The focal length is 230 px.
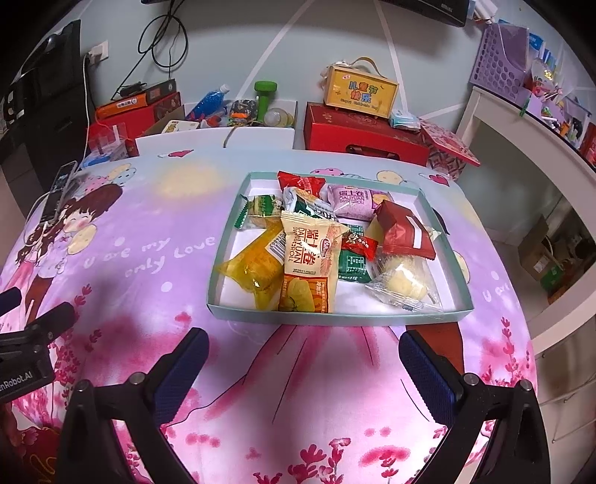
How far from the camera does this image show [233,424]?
0.152 m

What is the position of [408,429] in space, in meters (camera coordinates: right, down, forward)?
(0.099, 0.155, 0.154)

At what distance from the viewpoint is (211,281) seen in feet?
0.692

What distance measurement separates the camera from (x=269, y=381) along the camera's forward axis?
18.0cm

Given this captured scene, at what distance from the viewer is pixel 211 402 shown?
161 mm

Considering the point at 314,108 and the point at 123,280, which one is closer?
the point at 123,280

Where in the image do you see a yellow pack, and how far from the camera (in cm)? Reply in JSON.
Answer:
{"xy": [257, 268], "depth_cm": 20.8}

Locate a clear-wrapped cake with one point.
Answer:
(402, 286)

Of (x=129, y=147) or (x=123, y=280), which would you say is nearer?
(x=123, y=280)

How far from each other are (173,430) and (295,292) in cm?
17.6

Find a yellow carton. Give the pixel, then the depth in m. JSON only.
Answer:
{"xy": [360, 91], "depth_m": 0.504}

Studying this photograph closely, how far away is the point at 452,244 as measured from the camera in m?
0.303

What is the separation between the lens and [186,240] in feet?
0.879

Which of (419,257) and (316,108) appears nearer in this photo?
(419,257)

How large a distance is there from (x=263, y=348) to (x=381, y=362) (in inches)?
4.42

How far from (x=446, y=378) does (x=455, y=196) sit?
471 millimetres

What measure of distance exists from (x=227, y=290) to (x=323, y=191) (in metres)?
0.194

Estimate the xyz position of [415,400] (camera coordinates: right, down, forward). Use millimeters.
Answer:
(109, 133, 171)

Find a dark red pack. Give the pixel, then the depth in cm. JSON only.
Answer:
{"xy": [406, 234], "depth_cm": 20.8}

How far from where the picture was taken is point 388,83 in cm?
46.9

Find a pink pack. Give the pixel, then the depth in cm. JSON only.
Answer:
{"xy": [354, 201], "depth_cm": 29.1}

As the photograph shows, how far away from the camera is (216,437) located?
0.467ft

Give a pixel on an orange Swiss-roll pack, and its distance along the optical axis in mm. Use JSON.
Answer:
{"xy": [309, 268], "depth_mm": 199}
